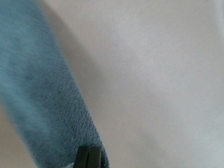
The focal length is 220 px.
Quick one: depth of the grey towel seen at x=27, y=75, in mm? 210
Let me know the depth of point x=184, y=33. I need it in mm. 505
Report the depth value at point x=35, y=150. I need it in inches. 7.7
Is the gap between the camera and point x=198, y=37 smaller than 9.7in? no
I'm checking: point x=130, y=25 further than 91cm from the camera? no
